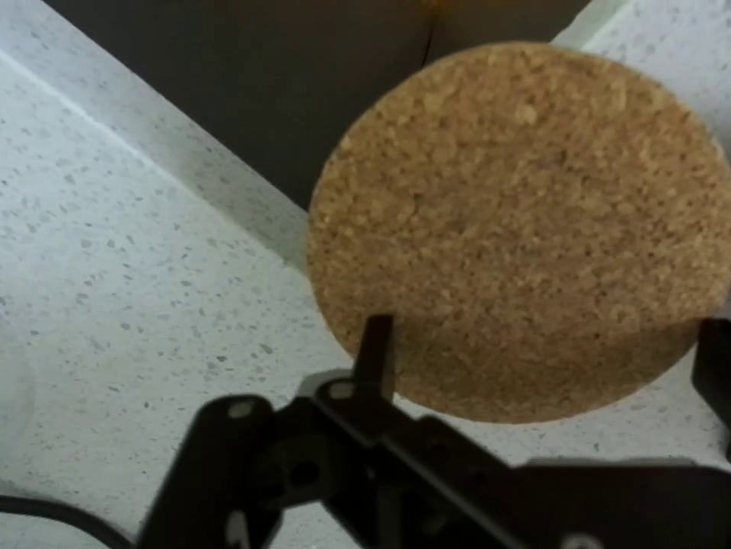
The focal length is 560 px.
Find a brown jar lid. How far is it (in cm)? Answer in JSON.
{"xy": [525, 229], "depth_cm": 13.6}
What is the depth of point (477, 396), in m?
0.169
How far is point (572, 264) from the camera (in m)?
0.141
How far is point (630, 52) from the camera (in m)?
0.147
